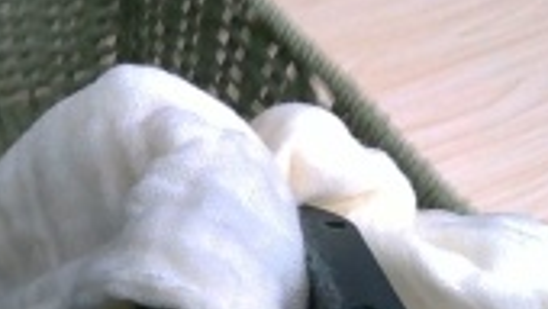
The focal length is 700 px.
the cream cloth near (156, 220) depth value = 9 cm
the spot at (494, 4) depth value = 51 cm
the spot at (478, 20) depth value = 49 cm
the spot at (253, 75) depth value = 26 cm
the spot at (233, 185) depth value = 10 cm
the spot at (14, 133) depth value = 33 cm
